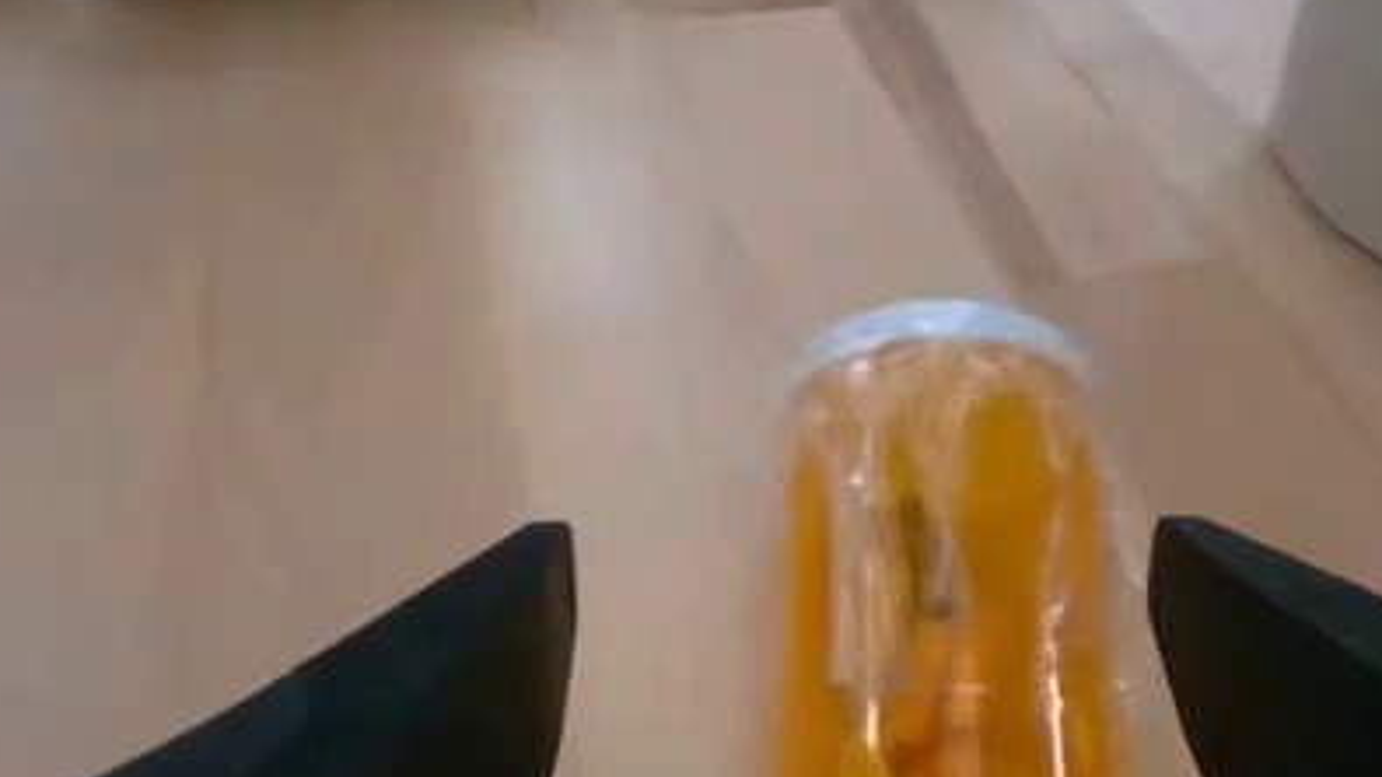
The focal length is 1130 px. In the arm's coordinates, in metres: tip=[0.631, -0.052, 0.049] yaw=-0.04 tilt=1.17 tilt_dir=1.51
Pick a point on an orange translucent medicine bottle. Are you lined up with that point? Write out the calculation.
Orange translucent medicine bottle: pixel (949, 754)
Going straight down, the gripper lands at: (865, 693)
Gap right in the picture ≈ 0.008 m
Gap up in the picture ≈ -0.008 m
Picture right, in the arm's axes = (cos(yaw), sin(yaw)) = (cos(-0.04), sin(-0.04)) = (0.999, -0.040)
Picture up, in the arm's axes = (-sin(yaw), cos(yaw)) = (0.040, 0.999)
Move = gap right × picture right + gap up × picture up = 0.008 × (0.999, -0.040) + (-0.008) × (0.040, 0.999) = (0.008, -0.008) m
Target = tip + move = (0.631, -0.052) + (0.008, -0.008) = (0.639, -0.060) m
Distance to move = √(0.008² + (-0.008)²) = 0.011 m
Lined up (within 0.02 m)? 0.011 < 0.02, so yes
